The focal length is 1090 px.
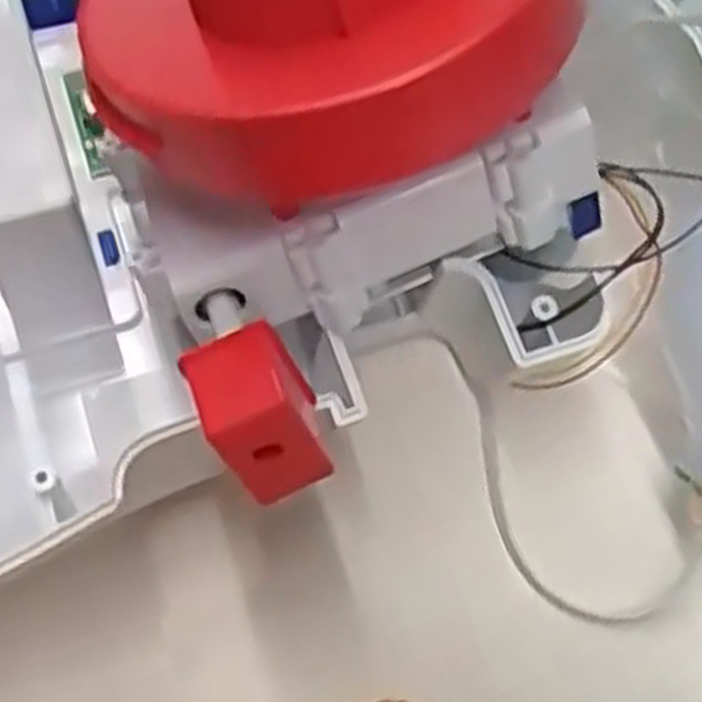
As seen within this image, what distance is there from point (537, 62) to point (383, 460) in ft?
0.374

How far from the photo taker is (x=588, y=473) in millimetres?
230

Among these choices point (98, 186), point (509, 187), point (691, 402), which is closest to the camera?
point (509, 187)

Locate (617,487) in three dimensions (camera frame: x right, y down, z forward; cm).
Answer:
(5.5, 2.8, 22.9)

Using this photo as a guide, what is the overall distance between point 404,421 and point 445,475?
17 millimetres

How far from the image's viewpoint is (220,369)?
17.3 centimetres

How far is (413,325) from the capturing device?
0.241 meters

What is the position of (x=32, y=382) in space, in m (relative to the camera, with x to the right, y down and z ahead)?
(-0.069, 0.007, 0.237)

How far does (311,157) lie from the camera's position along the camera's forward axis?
16.4cm

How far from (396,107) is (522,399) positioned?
92mm

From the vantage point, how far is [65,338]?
23.4cm

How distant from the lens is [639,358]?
243mm

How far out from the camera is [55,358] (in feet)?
0.774

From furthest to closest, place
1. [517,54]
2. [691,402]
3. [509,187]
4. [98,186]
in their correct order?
[98,186] → [691,402] → [509,187] → [517,54]

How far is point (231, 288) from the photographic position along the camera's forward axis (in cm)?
19.1

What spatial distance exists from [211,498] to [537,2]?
0.410 feet

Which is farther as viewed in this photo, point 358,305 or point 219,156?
point 358,305

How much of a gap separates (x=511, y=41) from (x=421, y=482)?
0.412ft

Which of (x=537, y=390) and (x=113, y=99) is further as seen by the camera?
(x=537, y=390)

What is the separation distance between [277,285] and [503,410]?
6.5 centimetres

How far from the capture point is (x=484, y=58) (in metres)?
0.159

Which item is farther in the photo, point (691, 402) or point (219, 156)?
point (691, 402)

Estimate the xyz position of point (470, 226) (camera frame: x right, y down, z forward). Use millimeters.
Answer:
(22, -23, 200)
